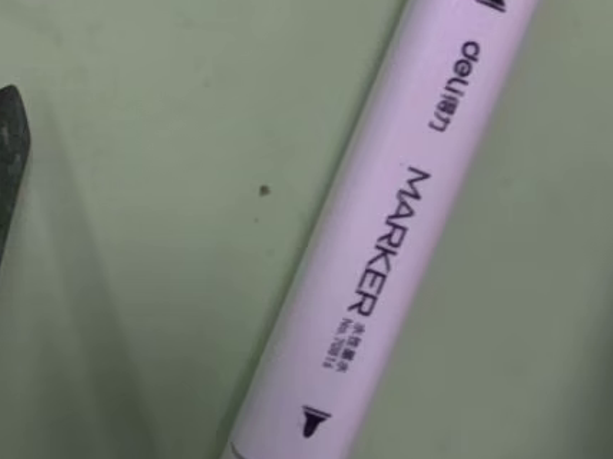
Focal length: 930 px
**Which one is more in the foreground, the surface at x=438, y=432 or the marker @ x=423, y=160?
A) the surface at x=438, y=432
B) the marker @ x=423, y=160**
B

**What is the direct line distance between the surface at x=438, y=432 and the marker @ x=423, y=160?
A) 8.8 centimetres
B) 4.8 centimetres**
B

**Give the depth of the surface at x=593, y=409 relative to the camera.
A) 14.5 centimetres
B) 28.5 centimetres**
A

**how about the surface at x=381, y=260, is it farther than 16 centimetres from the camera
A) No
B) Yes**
A

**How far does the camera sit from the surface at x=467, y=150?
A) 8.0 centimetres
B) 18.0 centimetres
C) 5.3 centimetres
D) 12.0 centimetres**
D

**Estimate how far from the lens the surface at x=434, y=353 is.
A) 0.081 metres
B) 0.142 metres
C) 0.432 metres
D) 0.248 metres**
B

